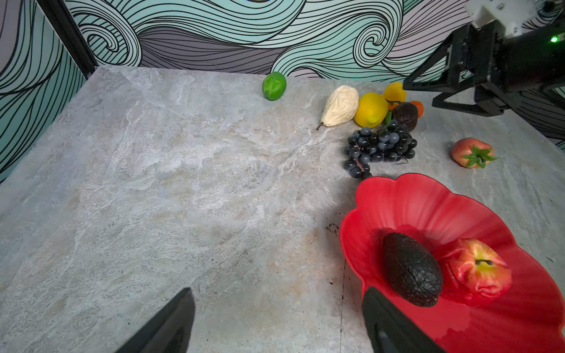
Prompt: Does moving the beige pear to where the dark avocado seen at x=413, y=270 is mean moving it farther from the camera or closer to the camera?
Response: closer

Prompt: Against the red scalloped fruit bowl seen at x=410, y=205, is the beige pear down or up in the picture?
Response: up

Prompt: Estimate the width of the beige pear: is it above 1.5 inches? (Y/N)
Response: Y

Prompt: To bring the beige pear over to the dark avocado, does the robot need to move it down or up in the image?
Response: down

